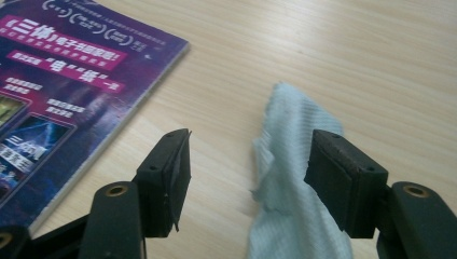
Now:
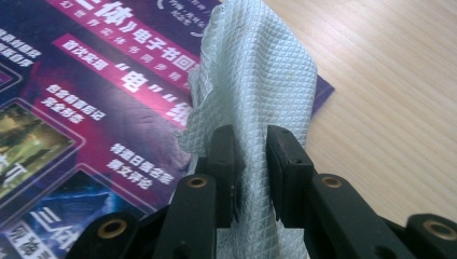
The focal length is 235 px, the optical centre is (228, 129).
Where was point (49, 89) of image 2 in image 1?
[7, 80]
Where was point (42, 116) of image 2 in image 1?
[5, 94]
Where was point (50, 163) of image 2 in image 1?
[12, 115]
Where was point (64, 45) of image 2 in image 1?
[13, 56]
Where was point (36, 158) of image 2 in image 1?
[4, 114]
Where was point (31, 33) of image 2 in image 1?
out of view
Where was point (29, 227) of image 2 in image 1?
[5, 145]
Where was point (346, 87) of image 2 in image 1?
[204, 41]
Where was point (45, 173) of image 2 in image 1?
[10, 120]
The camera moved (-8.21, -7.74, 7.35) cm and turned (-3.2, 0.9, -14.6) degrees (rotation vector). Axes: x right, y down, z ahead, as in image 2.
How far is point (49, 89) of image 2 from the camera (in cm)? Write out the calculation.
Match in image 1: (7, 80)
Lens distortion: small
Without the rotation = (7, 80) rotated by (3.2, -0.9, 14.6) degrees = (17, 9)
Shift in y = 9 - 89 = -80 px
Pixels from centre = 9 - 129 = -120 px
Depth = (focal length * move down - pixels from centre * move ahead) / shift = (235 * (-7.74) - (-120) * 7.35) / (-80) = (-1818.9 - (-882)) / (-80) = -936.9 / (-80) = 11.7 cm
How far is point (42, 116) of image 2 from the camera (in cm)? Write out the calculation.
Match in image 1: (5, 94)
Lens distortion: small
Without the rotation = (5, 94) rotated by (3.2, -0.9, 14.6) degrees = (12, 22)
Shift in y = 22 - 116 = -94 px
Pixels from centre = 22 - 129 = -107 px
Depth = (focal length * move down - pixels from centre * move ahead) / shift = (235 * (-7.74) - (-107) * 7.35) / (-94) = (-1818.9 - (-786.45)) / (-94) = -1032.45 / (-94) = 11.0 cm
